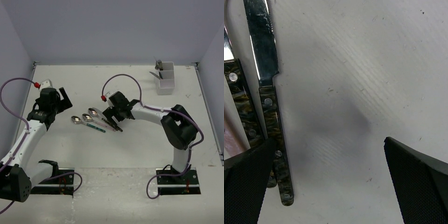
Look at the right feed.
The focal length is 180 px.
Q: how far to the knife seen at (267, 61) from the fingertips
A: 76 millimetres.
